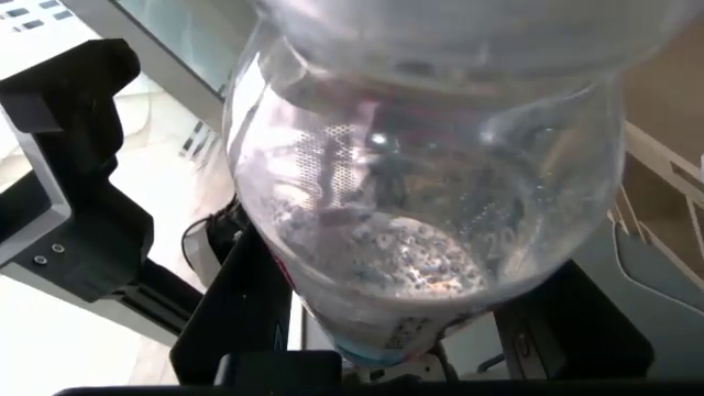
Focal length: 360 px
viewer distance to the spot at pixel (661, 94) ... 60.7 cm
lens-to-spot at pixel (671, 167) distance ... 52.5 cm
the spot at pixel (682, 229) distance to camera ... 94.4 cm
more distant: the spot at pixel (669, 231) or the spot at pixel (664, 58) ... the spot at pixel (669, 231)
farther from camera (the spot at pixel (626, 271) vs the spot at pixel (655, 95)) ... the spot at pixel (626, 271)
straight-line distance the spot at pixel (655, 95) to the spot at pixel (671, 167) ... 16.7 cm
